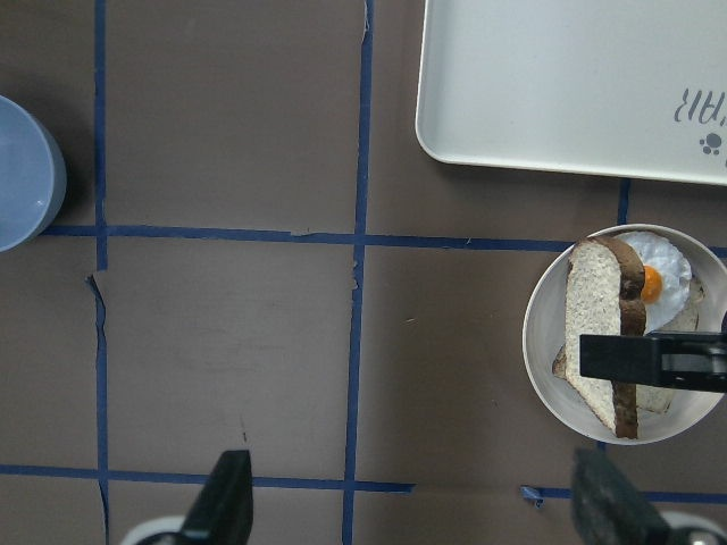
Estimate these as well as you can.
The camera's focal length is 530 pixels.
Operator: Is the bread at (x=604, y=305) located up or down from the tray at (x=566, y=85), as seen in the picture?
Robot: Down.
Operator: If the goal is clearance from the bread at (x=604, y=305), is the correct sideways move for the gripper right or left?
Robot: Left.
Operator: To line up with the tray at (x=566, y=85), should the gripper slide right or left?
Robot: Right.
